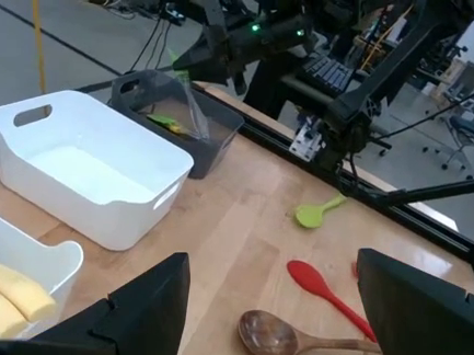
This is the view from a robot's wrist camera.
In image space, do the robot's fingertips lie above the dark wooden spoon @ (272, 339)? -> Yes.
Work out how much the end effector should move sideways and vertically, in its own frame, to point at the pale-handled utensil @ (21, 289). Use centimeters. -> Go 14.7 cm left and 7.4 cm down.
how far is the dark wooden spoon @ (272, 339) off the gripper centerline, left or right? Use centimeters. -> Around 2.4 cm right.
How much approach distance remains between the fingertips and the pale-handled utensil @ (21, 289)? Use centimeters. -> Estimated 9.3 cm.
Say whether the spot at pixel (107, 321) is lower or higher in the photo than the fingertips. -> In the photo, the spot at pixel (107, 321) appears lower than the fingertips.
